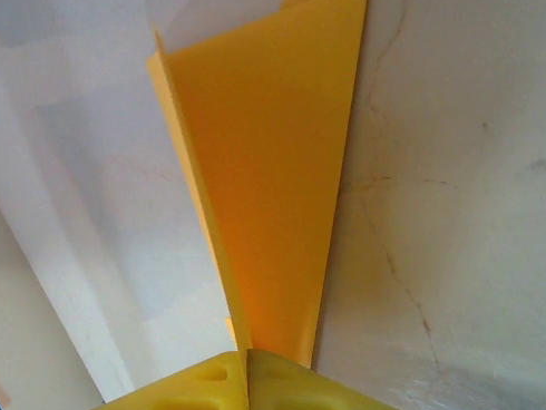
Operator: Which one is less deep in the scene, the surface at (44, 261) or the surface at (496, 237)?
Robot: surface at (496, 237)
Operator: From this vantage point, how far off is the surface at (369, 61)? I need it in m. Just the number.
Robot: 0.082
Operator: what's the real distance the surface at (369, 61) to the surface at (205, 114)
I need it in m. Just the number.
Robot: 0.047
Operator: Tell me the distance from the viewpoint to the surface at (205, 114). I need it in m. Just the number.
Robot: 0.113
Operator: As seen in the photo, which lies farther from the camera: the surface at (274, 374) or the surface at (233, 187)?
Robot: surface at (233, 187)
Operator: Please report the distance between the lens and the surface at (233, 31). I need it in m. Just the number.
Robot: 0.098
